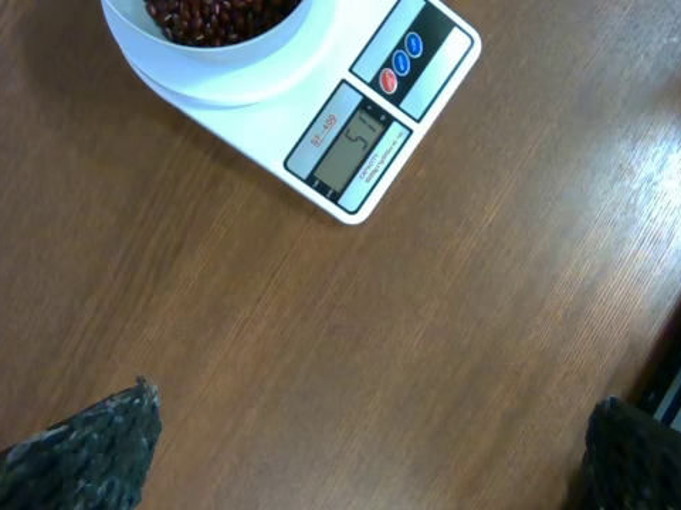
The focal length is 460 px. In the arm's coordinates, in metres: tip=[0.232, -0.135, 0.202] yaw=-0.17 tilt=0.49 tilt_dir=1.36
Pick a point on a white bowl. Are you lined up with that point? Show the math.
White bowl: at (253, 50)
Where the gripper would land: (373, 318)
Gap right in the picture ≈ -0.065 m
Gap up in the picture ≈ 0.146 m
Picture right, in the arm's axes = (cos(yaw), sin(yaw)) = (cos(-0.17), sin(-0.17)) = (0.986, -0.169)
Picture up, in the arm's axes = (-sin(yaw), cos(yaw)) = (0.169, 0.986)
Move = gap right × picture right + gap up × picture up = -0.065 × (0.986, -0.169) + 0.146 × (0.169, 0.986) = (-0.039, 0.155) m
Goal = tip + move = (0.232, -0.135) + (-0.039, 0.155) = (0.193, 0.020) m
Distance to move = √((-0.039)² + 0.155²) = 0.160 m
Lined up (within 0.02 m)? 0.160 ≥ 0.02, so no
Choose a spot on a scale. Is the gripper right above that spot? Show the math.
Scale: at (325, 111)
Where the gripper would land: (373, 318)
Gap right in the picture ≈ -0.032 m
Gap up in the picture ≈ 0.132 m
Picture right, in the arm's axes = (cos(yaw), sin(yaw)) = (cos(-0.17), sin(-0.17)) = (0.986, -0.169)
Picture up, in the arm's axes = (-sin(yaw), cos(yaw)) = (0.169, 0.986)
Move = gap right × picture right + gap up × picture up = -0.032 × (0.986, -0.169) + 0.132 × (0.169, 0.986) = (-0.009, 0.136) m
Goal = tip + move = (0.232, -0.135) + (-0.009, 0.136) = (0.223, 0.001) m
Distance to move = √((-0.009)² + 0.136²) = 0.136 m
Lined up (within 0.02 m)? 0.136 ≥ 0.02, so no
